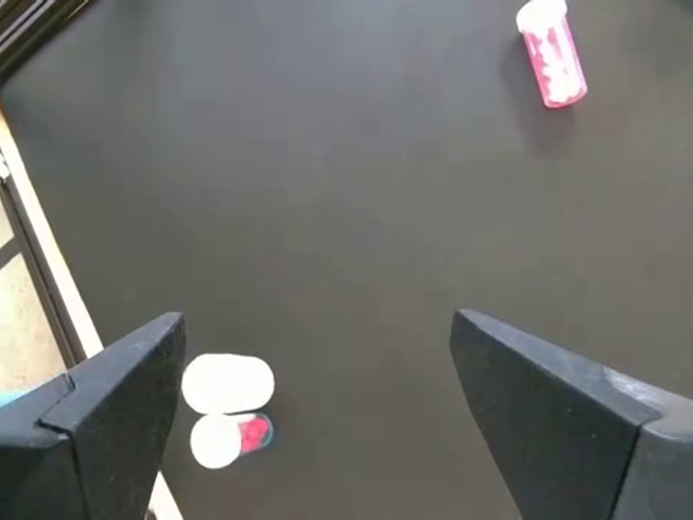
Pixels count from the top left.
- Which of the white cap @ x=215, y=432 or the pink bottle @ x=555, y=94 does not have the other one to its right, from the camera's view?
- the pink bottle
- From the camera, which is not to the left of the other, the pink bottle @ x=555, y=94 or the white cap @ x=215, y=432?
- the pink bottle
